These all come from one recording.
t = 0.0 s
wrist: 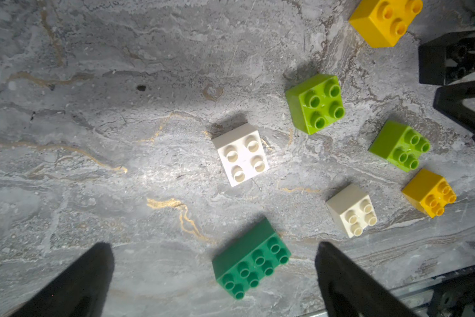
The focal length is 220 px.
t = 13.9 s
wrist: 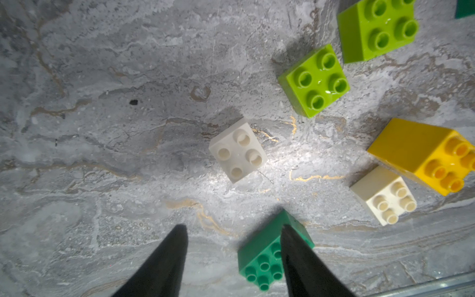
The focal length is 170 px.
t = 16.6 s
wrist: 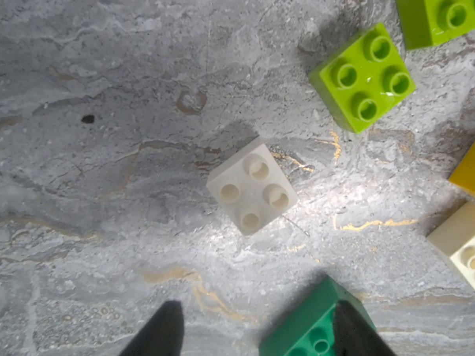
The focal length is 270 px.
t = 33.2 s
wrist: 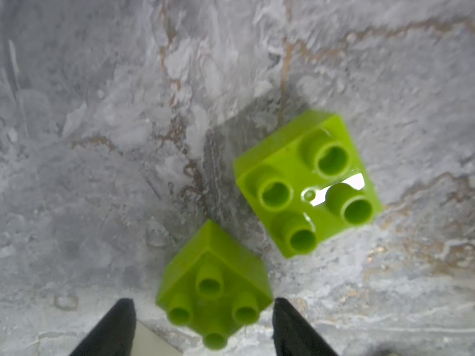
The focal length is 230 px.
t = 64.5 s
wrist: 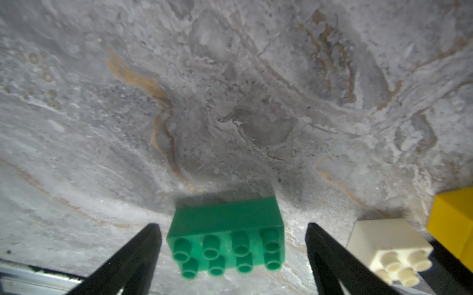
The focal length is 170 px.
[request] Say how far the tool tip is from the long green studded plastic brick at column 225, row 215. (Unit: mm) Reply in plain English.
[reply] About 10 mm from the long green studded plastic brick at column 225, row 215.
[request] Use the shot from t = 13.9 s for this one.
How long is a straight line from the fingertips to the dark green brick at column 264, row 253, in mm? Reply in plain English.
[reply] Around 66 mm to the dark green brick at column 264, row 253.
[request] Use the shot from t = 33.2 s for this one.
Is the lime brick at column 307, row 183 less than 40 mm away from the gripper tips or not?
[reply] No.
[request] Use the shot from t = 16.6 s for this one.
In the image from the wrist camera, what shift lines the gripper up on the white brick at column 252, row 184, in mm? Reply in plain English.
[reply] 3 mm to the left and 29 mm up, then it's aligned.
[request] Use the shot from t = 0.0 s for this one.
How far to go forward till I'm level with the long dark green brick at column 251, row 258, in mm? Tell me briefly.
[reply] Something like 60 mm.
